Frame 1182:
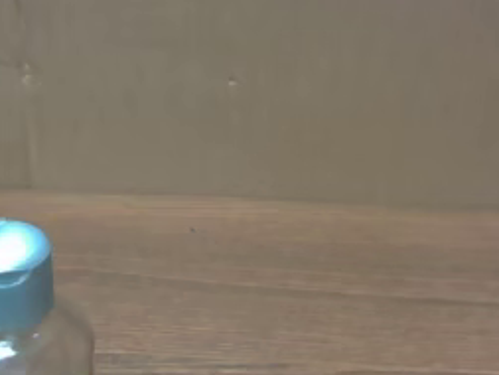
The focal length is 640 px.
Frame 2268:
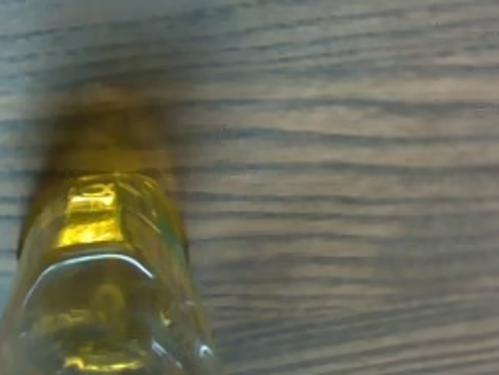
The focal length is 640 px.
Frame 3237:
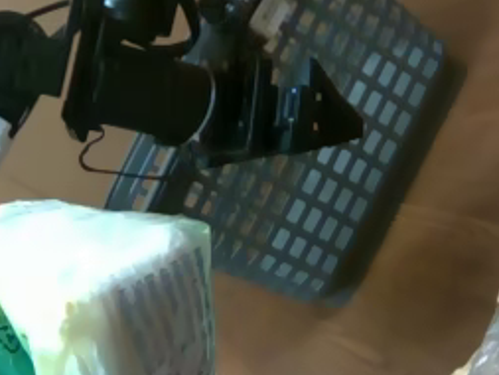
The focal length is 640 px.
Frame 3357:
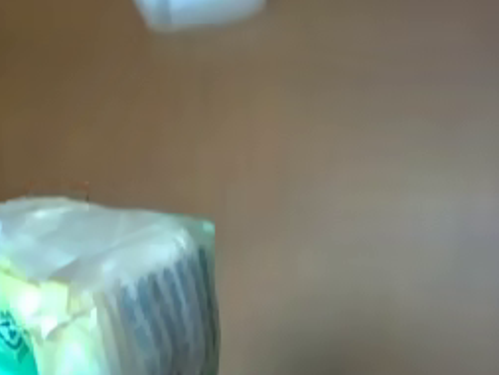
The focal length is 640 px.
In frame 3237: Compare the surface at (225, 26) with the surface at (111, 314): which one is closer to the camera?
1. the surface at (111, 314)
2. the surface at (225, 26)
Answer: 1. the surface at (111, 314)
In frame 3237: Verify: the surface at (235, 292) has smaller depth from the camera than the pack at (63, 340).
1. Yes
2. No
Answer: 2. No
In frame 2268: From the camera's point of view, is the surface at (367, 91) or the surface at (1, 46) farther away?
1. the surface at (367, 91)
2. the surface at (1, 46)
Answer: 1. the surface at (367, 91)
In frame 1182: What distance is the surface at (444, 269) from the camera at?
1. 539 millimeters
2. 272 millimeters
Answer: 1. 539 millimeters
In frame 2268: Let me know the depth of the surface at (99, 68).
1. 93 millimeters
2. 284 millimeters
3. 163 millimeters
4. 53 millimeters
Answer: 3. 163 millimeters
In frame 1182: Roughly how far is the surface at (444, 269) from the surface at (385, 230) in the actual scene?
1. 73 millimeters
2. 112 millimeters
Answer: 1. 73 millimeters
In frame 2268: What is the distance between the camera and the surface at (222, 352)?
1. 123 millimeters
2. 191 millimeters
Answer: 2. 191 millimeters
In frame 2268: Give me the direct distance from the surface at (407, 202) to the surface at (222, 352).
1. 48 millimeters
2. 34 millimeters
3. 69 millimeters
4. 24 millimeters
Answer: 3. 69 millimeters
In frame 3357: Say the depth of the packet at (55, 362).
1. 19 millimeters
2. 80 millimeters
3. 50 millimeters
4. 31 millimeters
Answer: 2. 80 millimeters
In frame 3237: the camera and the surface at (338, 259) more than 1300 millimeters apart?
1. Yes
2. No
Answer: 2. No
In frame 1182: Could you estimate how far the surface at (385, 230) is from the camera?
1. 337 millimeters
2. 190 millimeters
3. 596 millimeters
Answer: 3. 596 millimeters
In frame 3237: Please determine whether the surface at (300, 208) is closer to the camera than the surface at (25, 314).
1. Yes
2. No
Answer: 2. No
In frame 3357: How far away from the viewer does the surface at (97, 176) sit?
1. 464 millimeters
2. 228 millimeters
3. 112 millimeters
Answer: 1. 464 millimeters
